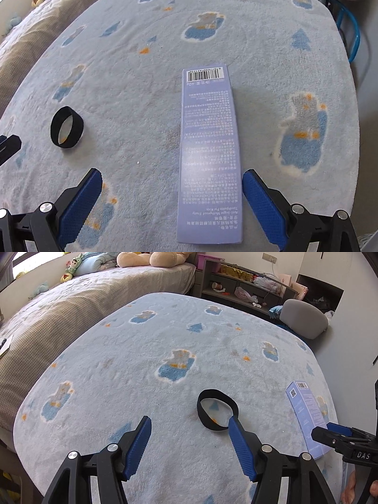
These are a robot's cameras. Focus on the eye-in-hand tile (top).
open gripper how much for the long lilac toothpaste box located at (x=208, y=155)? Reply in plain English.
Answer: Around 43 millimetres, I'd say.
